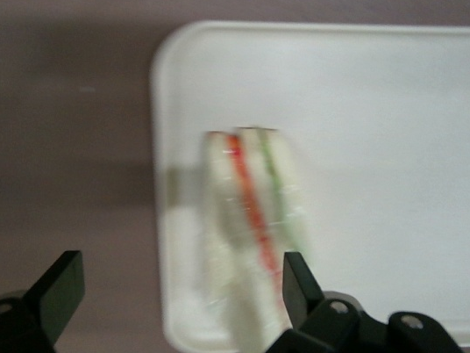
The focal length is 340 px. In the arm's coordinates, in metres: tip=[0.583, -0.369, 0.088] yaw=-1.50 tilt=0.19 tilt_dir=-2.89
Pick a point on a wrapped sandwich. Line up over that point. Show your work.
Wrapped sandwich: at (252, 222)
Spot straight below the gripper: (189, 182)
Error right in the image ≈ 0.042 m
Error up in the image ≈ -0.019 m
Image right, in the arm's axes = (cos(yaw), sin(yaw)) = (cos(-1.50), sin(-1.50)) = (0.071, -0.997)
Image up, in the arm's axes = (-sin(yaw), cos(yaw)) = (0.997, 0.071)
Move = error right · image right + error up · image up = 0.042 · (0.071, -0.997) + (-0.019) · (0.997, 0.071) = (-0.016, -0.043) m
Target = tip + move = (0.583, -0.369) + (-0.016, -0.043) = (0.567, -0.412) m
Distance to move = √((-0.016)² + (-0.043)²) = 0.046 m
Lined up before the move (within 0.02 m)? 0.046 ≥ 0.02, so no
